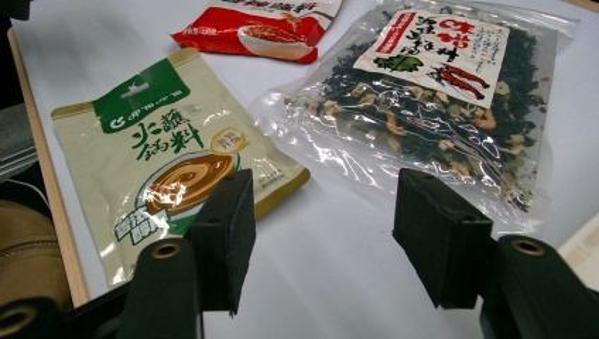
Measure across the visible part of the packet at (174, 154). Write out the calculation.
Actual size ≈ 12.6 cm
Opposite edges: (81, 200), (248, 119)
Size in pixels = √((248 − 81)² + (200 − 119)²) = 186 px
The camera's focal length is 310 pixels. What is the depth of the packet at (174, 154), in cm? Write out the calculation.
Distance = focal length × actual size ÷ size in pixels = 310 × 12.6 ÷ 186 = 21.0 cm
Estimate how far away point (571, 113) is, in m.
0.230
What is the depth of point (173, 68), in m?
0.263
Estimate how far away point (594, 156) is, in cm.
20.5
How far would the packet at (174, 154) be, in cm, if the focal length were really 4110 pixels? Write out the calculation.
Distance = focal length × actual size ÷ size in pixels = 4110 × 12.6 ÷ 186 = 278.4 cm
